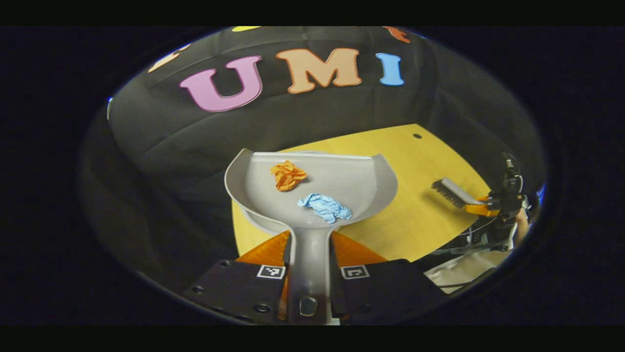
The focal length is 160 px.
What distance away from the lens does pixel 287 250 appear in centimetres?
10.0

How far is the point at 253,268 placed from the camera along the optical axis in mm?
66

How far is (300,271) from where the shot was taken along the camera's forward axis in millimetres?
97

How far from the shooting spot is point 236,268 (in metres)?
0.063

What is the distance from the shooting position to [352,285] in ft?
0.176

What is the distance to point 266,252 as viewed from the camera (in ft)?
0.312

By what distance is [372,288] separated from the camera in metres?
0.049

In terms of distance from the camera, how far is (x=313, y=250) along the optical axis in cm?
11.3

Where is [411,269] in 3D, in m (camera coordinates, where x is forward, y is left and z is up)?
(0.057, -0.055, -0.057)

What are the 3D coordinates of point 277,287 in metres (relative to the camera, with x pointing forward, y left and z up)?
(0.052, 0.016, -0.057)

